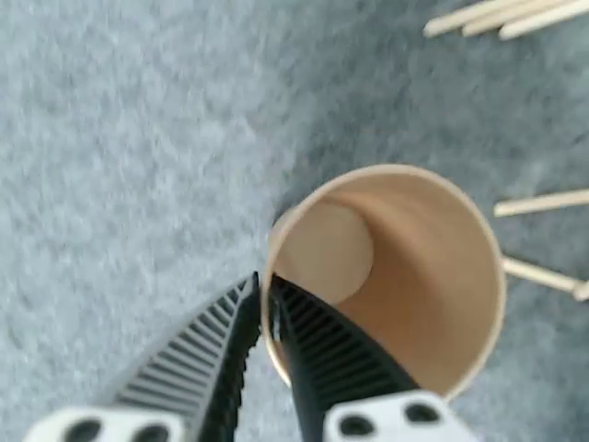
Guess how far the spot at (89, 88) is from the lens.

approximately 20 centimeters

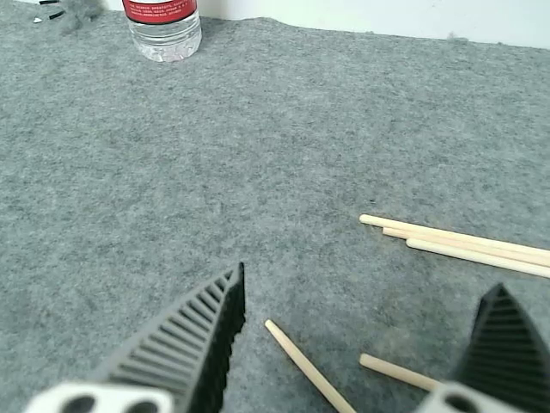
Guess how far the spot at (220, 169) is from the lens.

approximately 24 centimeters

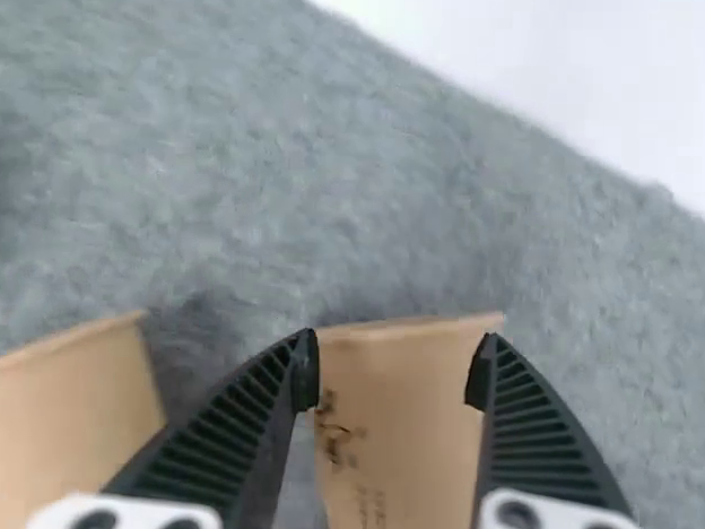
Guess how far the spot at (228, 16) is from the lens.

approximately 24 centimeters

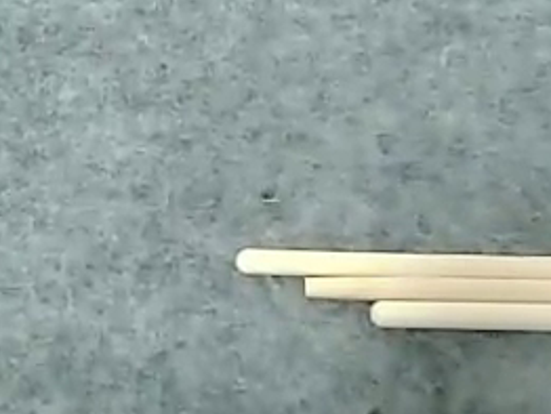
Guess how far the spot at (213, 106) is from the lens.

approximately 21 centimeters

